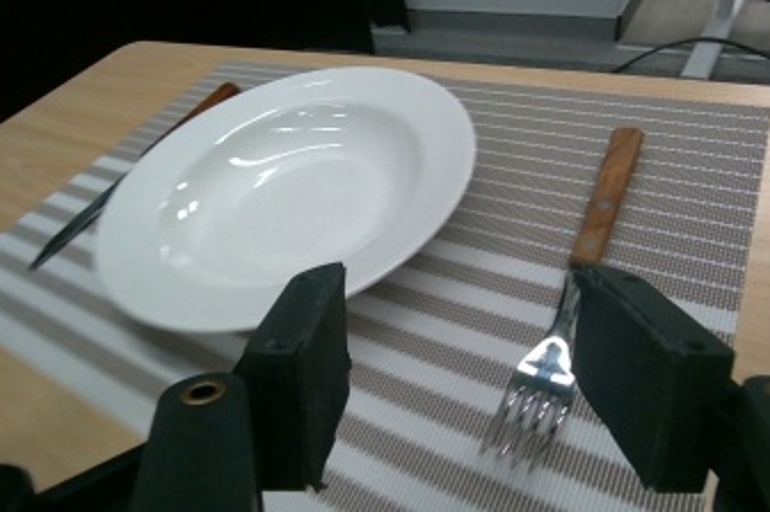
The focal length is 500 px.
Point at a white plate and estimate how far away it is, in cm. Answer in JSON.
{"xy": [314, 177], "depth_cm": 31.2}
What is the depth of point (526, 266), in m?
0.24
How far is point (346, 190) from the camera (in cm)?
29.7
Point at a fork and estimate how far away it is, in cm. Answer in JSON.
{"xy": [533, 412], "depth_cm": 19.3}
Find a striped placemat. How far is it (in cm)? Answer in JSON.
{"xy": [448, 321], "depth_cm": 22.8}
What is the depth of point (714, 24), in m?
1.40
